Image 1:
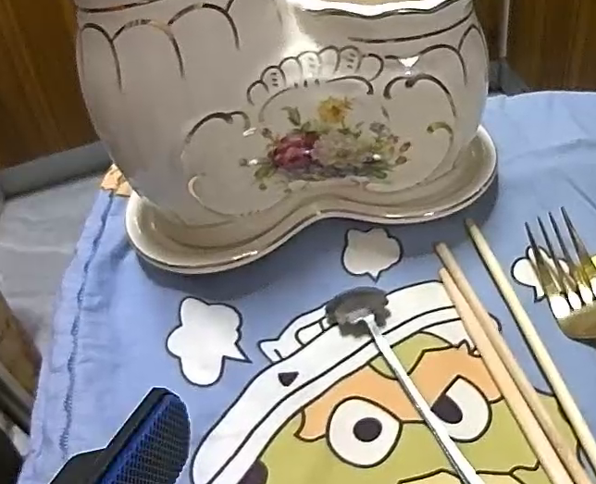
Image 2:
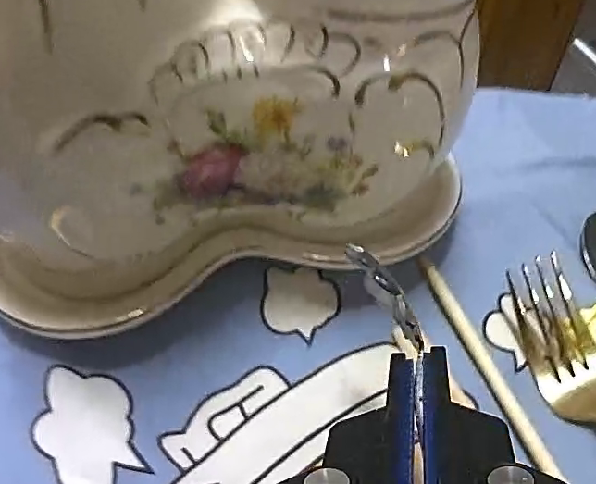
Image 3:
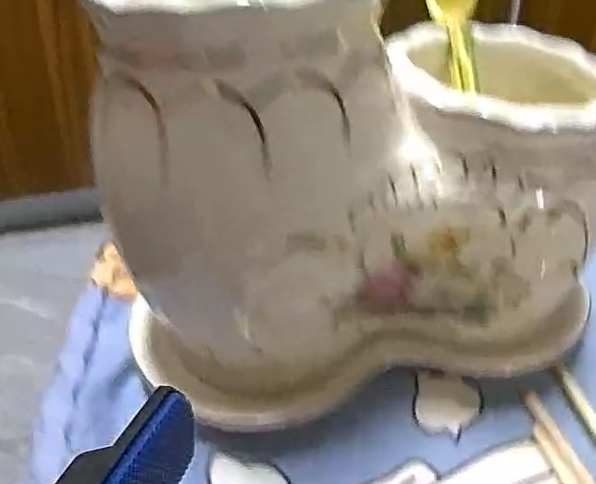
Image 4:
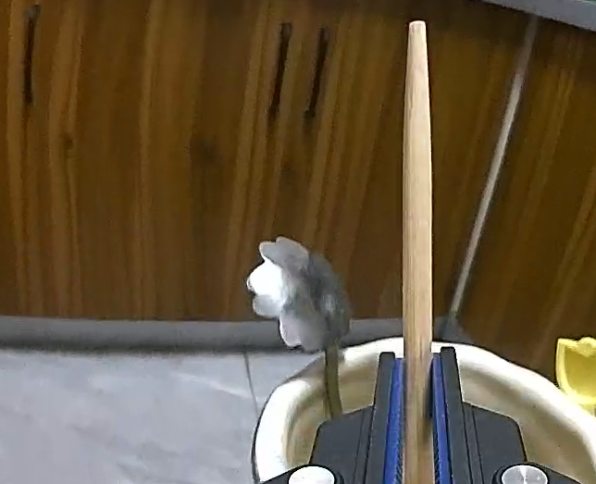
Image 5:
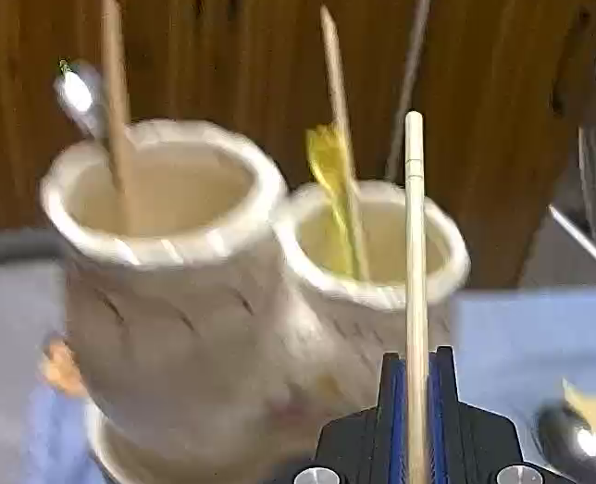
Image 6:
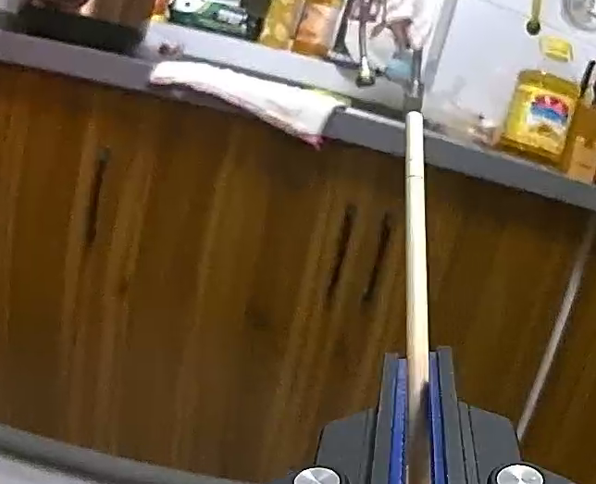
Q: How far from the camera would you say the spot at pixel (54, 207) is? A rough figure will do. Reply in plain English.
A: 88 cm from the camera.
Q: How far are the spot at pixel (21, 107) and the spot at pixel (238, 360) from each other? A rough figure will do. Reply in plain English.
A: Estimated: 56 cm.
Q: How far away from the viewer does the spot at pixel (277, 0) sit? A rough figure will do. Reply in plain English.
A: 137 cm, roughly.
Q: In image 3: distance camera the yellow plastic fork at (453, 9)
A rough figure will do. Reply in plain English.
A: Depth: 19 cm.
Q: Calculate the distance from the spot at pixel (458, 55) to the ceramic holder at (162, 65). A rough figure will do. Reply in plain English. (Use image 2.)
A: That's roughly 8 cm.
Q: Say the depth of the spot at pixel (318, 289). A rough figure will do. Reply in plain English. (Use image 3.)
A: I'd say 16 cm.
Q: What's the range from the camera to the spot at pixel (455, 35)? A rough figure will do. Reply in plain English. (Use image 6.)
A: The depth is 138 cm.
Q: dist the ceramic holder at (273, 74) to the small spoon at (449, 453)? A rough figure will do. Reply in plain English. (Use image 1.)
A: About 15 cm, straight-line.
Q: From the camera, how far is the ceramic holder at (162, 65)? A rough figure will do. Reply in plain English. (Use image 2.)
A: About 12 cm from the camera.
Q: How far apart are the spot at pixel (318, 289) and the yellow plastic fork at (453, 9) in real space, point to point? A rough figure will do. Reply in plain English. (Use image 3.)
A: I get 12 cm.
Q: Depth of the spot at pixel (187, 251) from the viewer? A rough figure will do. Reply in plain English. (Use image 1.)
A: It's about 26 cm away.
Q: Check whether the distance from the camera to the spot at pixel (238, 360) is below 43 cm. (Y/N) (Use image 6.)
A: N
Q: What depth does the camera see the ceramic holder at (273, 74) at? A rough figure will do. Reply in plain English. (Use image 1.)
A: Maybe 21 cm.
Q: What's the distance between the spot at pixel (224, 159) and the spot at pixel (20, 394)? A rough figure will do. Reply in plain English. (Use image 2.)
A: Just about 10 cm.
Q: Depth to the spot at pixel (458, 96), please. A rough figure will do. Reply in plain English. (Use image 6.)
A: 134 cm.
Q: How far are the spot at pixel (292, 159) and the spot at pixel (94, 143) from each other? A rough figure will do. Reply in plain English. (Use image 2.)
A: Roughly 6 cm.
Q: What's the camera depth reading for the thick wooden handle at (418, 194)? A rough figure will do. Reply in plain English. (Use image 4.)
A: I'd say 15 cm.
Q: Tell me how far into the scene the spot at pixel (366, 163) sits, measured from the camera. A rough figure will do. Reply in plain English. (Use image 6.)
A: The spot at pixel (366, 163) sits about 89 cm away.
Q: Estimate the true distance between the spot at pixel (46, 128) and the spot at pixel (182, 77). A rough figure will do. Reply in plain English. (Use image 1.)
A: My estimate is 110 cm.
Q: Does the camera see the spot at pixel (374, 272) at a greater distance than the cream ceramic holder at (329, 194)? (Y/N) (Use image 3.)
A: Y
